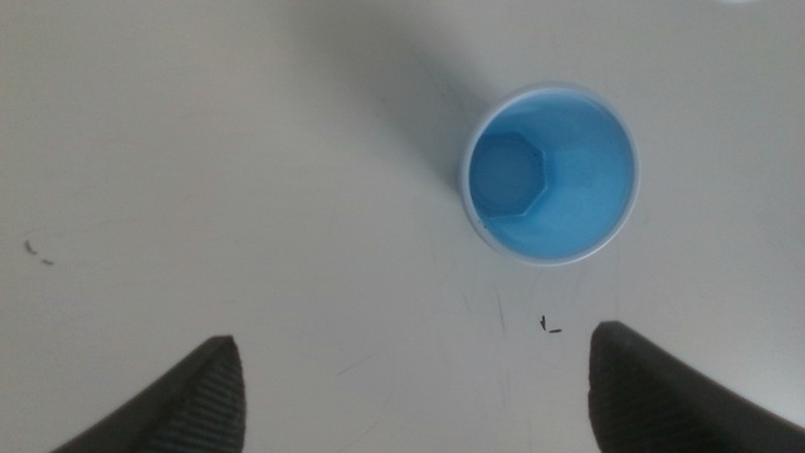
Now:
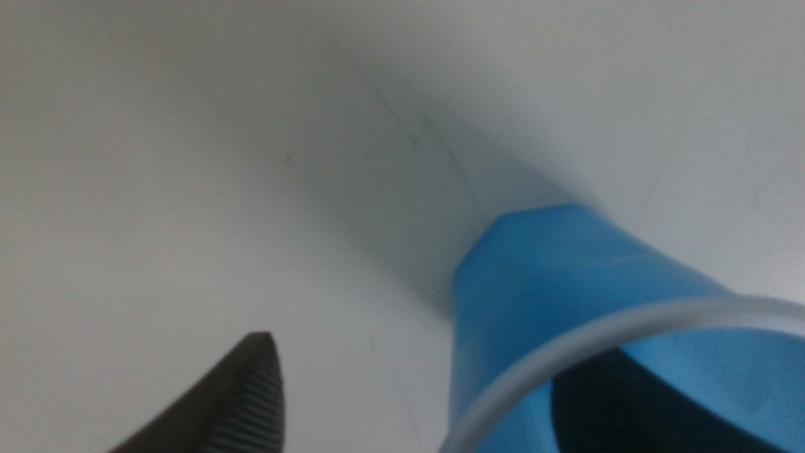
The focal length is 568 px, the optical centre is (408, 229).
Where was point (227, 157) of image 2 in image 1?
[344, 108]
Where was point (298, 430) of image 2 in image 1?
[365, 265]
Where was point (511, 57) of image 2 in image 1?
[480, 67]
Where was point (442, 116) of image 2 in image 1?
[448, 92]
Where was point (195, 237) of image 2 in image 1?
[324, 148]
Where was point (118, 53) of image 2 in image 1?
[301, 56]
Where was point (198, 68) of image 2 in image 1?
[336, 65]
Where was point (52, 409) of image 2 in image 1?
[229, 246]
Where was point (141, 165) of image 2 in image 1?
[303, 110]
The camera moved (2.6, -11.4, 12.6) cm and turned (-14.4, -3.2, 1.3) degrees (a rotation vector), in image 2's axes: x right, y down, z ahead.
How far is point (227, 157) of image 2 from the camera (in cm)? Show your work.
In image 1: (344, 108)
Lens distortion: small
With the camera's turn undone = (344, 108) rotated by (14.4, 3.2, -1.3) degrees = (367, -51)
Disparity in y = -51 − 157 = -208 px
Pixels from centre = -51 − 229 = -280 px
Depth = (focal length × move down − pixels from centre × move ahead) / disparity = (568 × (-11.4) − (-280) × 12.6) / (-208) = (-6475.2 − (-3528)) / (-208) = -2947.2 / (-208) = 14.2 cm
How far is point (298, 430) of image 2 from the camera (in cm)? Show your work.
In image 1: (365, 265)
Lens distortion: small
With the camera's turn undone = (365, 265) rotated by (14.4, 3.2, -1.3) degrees = (396, 122)
Disparity in y = 122 − 430 = -308 px
Pixels from centre = 122 − 229 = -107 px
Depth = (focal length × move down − pixels from centre × move ahead) / disparity = (568 × (-11.4) − (-107) × 12.6) / (-308) = (-6475.2 − (-1348.2)) / (-308) = -5127 / (-308) = 16.6 cm
